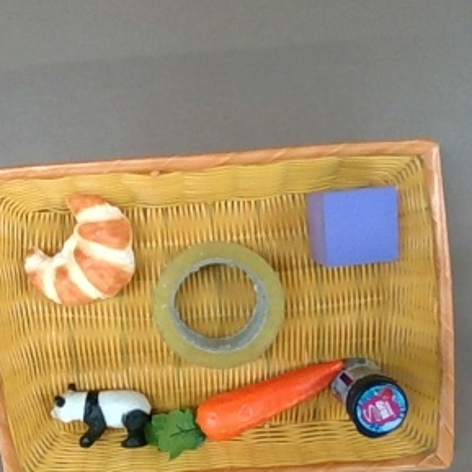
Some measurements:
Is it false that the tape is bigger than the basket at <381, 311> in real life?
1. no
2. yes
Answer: 2
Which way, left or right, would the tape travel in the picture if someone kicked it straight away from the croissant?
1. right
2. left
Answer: 1
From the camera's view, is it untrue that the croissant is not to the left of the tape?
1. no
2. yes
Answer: 2
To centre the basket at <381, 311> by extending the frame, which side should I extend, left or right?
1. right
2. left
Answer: 1
